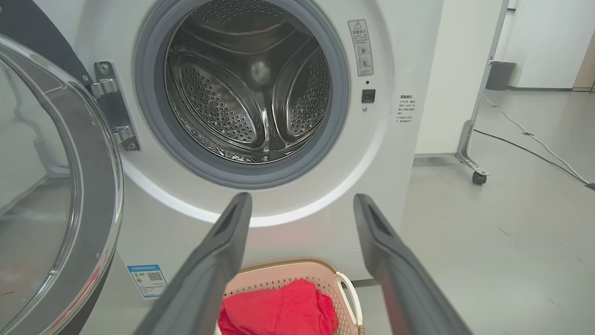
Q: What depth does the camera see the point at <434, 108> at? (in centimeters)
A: Roughly 103.6 cm.
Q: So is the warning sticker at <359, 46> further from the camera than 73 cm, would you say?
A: nope
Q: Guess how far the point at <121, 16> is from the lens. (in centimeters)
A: The camera is 35.2 cm from the point at <121, 16>.
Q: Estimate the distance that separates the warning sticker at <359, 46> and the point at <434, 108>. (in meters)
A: 0.813 m
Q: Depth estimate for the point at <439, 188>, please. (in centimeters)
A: Close to 110.8 cm.
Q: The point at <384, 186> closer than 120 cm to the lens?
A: yep
